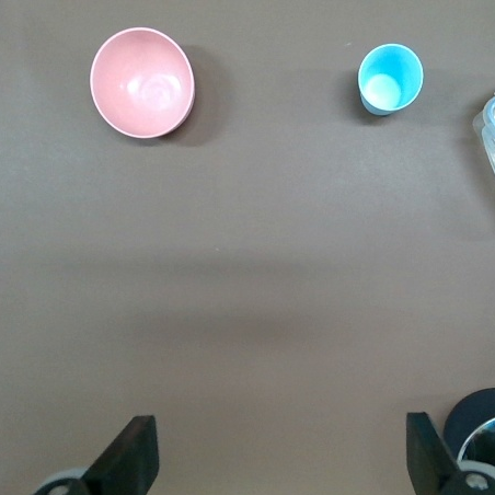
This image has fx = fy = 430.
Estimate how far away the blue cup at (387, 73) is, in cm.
56.0
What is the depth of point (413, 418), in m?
0.145
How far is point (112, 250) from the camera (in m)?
0.623
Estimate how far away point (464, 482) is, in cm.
10.4
